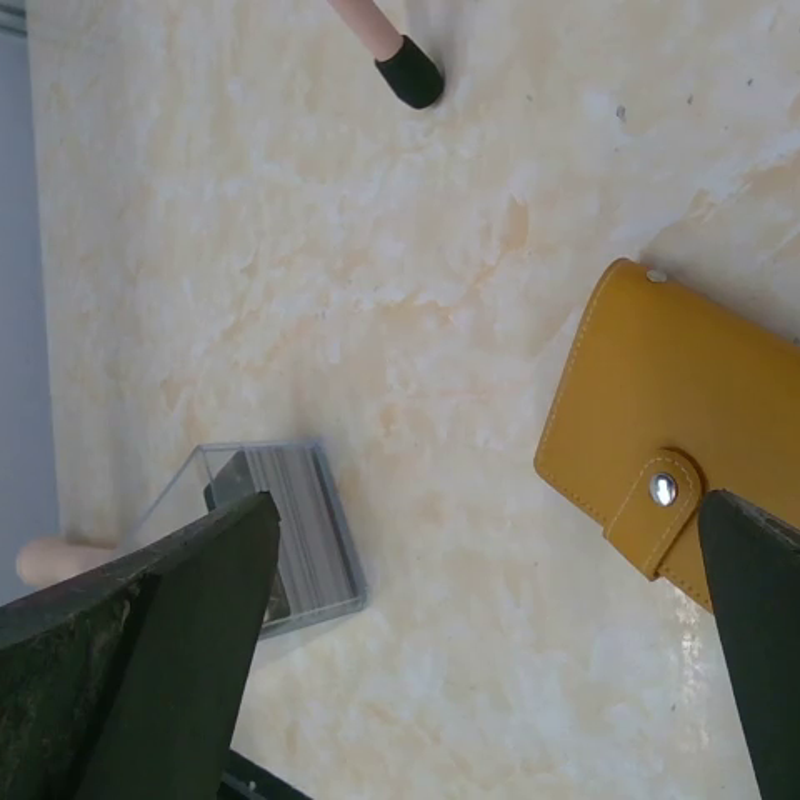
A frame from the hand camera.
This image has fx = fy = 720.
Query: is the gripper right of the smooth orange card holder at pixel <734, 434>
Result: No
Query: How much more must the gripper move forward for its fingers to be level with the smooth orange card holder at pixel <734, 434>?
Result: 1.6 inches
